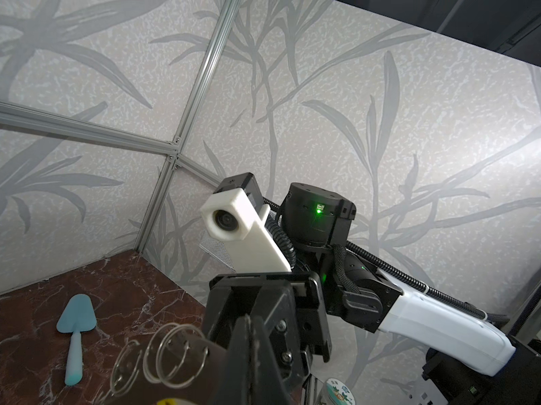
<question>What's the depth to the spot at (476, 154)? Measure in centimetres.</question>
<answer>roughly 60.2 centimetres</answer>
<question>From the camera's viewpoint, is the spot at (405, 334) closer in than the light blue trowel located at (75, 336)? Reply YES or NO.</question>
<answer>YES</answer>
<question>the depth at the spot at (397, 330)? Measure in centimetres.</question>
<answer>roughly 27.1 centimetres</answer>
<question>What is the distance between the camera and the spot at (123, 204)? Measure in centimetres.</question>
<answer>roughly 68.9 centimetres</answer>
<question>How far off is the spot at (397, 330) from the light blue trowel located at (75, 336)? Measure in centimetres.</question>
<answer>roughly 59.9 centimetres</answer>
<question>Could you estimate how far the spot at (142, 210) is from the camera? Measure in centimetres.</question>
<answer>roughly 78.3 centimetres</answer>
